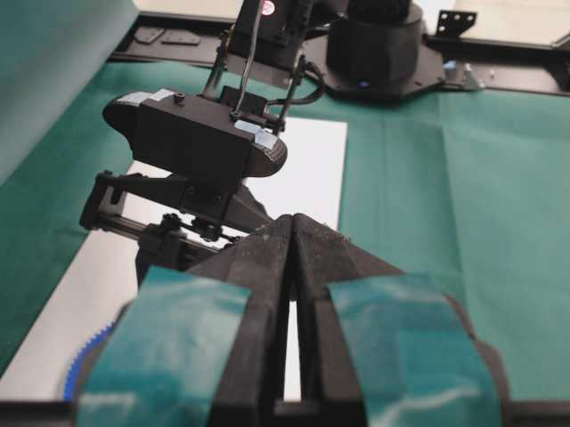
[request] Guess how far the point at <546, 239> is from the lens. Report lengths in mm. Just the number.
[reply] 494
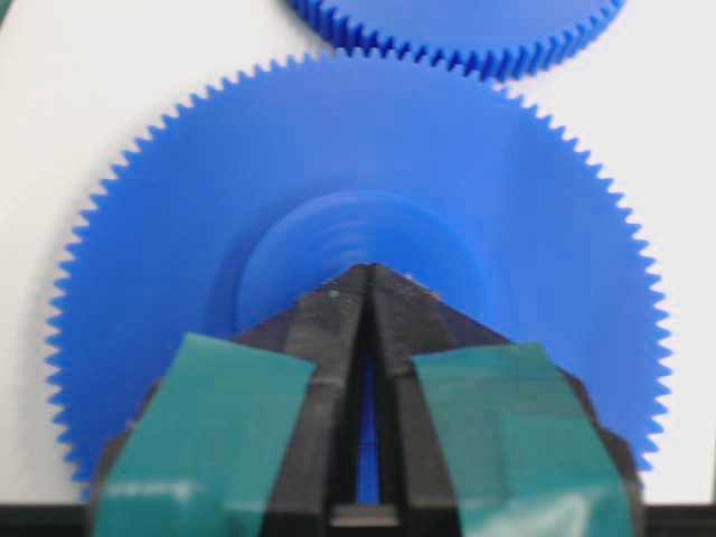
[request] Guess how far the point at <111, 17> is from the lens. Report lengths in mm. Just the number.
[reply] 176
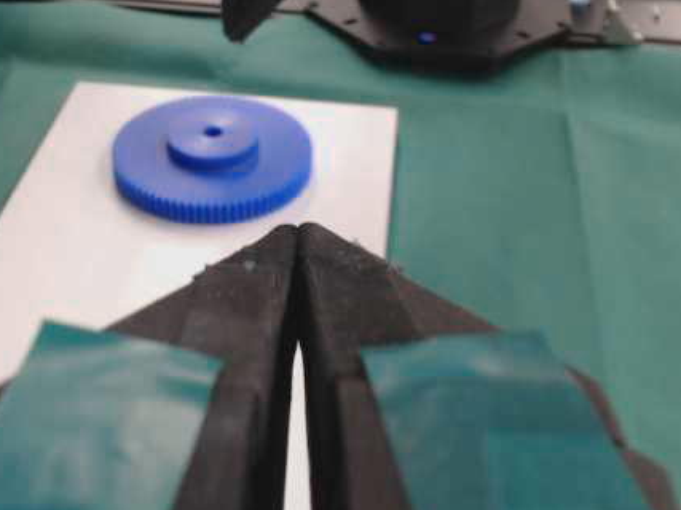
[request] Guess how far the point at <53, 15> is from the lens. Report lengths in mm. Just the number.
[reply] 708
